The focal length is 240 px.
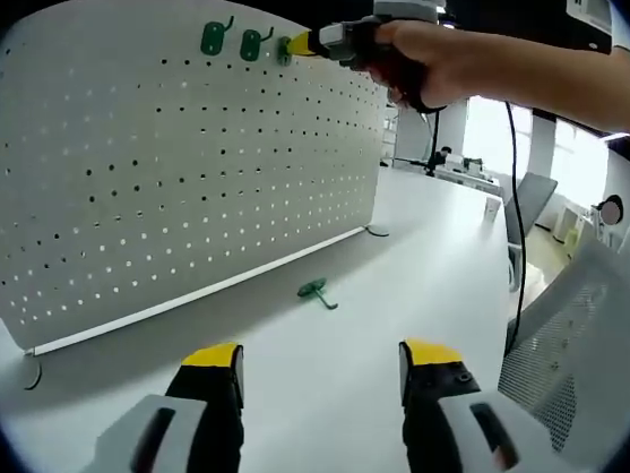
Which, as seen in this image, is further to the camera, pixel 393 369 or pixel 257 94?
pixel 257 94

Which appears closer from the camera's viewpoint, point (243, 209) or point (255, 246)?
point (243, 209)

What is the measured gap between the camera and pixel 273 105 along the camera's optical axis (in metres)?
0.272

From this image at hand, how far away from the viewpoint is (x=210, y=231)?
273 millimetres

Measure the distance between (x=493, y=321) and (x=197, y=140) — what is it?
45.2 centimetres

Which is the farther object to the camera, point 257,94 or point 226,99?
point 257,94

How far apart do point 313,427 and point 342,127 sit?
1.371 feet

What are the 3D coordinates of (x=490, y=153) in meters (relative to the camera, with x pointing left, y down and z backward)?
(-3.791, -1.792, -3.929)

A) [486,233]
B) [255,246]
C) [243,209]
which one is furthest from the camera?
[486,233]

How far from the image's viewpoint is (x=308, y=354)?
225 millimetres

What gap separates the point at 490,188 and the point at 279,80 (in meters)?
3.705

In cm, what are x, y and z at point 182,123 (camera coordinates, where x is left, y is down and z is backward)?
(13.8, -11.6, -20.1)

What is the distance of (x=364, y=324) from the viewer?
0.272m

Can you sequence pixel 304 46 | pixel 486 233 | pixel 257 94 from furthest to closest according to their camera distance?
pixel 486 233 > pixel 257 94 > pixel 304 46

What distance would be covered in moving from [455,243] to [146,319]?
632 mm

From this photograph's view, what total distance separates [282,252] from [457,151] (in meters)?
5.538

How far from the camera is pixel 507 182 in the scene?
3756mm

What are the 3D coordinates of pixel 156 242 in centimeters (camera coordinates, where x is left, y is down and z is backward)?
(17.5, 0.7, -22.3)

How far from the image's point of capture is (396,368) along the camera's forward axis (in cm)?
20.9

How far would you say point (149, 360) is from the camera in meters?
0.178

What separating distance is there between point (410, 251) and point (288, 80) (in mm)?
383

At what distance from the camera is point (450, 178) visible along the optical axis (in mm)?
3230

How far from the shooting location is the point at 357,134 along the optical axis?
1.383 ft
